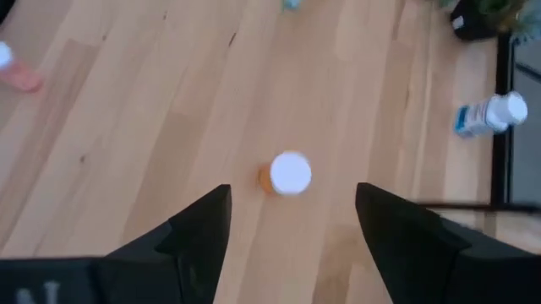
From this vantage point, how far off is point (490, 90)? 505 mm.
How far away from the viewer does point (299, 153) sit? 368 mm.
Which one is more distant from the lens: point (196, 24) or point (34, 89)? Point (196, 24).
